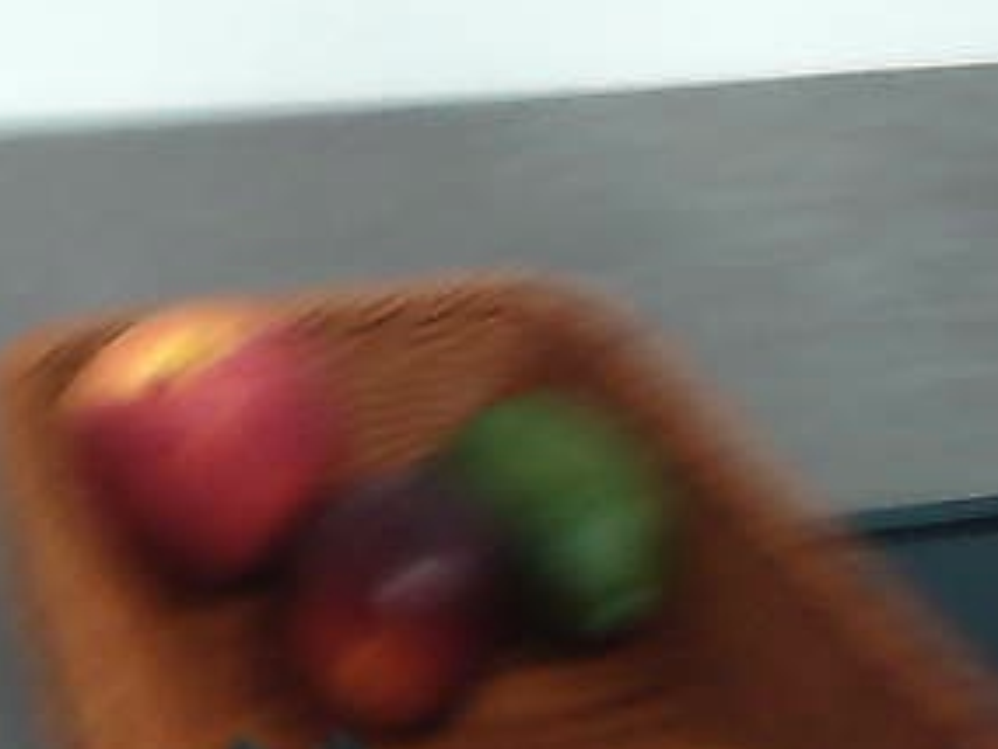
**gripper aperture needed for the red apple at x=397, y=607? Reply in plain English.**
The red apple at x=397, y=607 measures 5.3 cm across.

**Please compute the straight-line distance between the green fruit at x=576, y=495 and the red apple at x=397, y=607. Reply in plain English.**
Measured in 3D, the distance from the green fruit at x=576, y=495 to the red apple at x=397, y=607 is 6.7 cm.

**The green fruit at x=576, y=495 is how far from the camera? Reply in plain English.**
In this image, the depth of the green fruit at x=576, y=495 is roughly 41.3 cm.

